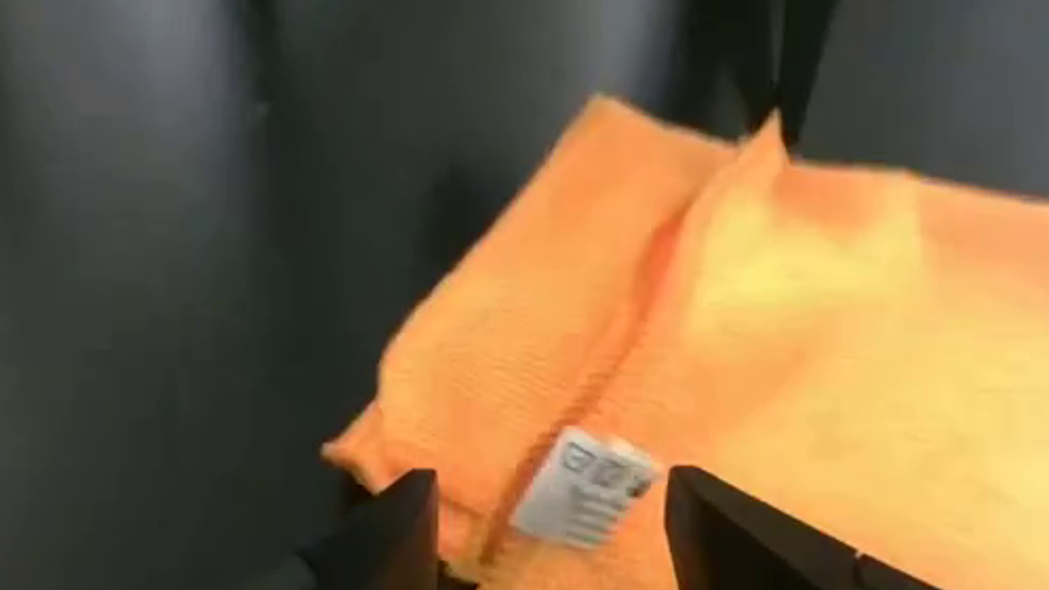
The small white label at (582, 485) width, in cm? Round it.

2 cm

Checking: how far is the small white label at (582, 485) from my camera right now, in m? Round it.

0.13 m

